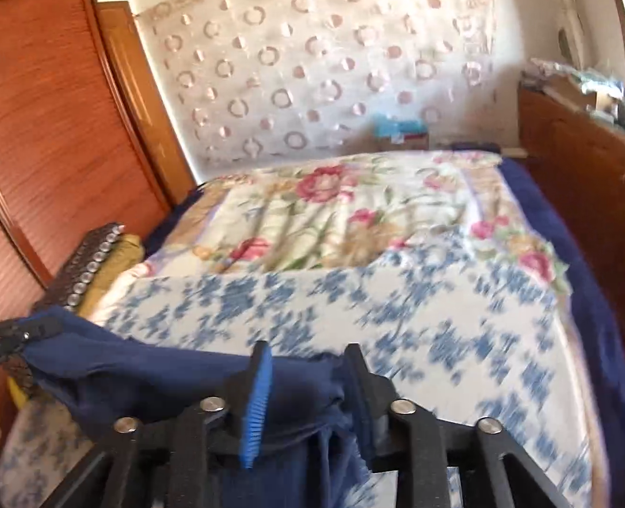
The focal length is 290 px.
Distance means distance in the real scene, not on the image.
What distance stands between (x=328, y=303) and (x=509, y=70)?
2.006 meters

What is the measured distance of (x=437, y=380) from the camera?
0.635 ft

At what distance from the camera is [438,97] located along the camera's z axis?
1528mm

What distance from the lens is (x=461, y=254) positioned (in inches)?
24.01

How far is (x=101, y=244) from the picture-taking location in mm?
363

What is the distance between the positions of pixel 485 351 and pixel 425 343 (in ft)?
0.173

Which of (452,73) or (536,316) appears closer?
(536,316)

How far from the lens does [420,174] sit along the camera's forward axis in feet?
3.376

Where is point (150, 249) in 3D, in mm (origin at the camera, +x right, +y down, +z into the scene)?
(-583, -25, 945)

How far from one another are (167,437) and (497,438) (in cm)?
8.9

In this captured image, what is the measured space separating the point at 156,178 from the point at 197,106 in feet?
3.171

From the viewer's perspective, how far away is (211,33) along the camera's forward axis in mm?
1464

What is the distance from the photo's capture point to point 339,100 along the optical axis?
1.699 metres

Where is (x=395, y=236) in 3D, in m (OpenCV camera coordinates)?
(0.224, -0.049, 0.773)

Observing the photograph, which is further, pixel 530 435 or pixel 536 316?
pixel 536 316

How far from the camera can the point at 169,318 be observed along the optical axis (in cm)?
32.9

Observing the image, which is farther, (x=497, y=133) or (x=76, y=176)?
(x=497, y=133)

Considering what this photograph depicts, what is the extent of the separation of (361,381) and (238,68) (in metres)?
2.066

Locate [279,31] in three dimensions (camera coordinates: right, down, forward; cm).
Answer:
(-19.8, -140.3, 144.1)

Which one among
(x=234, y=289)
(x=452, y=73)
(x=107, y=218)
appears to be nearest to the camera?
(x=234, y=289)

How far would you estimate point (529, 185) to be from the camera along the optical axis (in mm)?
844

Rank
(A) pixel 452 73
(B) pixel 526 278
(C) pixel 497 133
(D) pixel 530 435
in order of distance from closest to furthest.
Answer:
(D) pixel 530 435, (B) pixel 526 278, (A) pixel 452 73, (C) pixel 497 133

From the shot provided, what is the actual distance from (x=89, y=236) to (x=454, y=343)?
21.11 inches
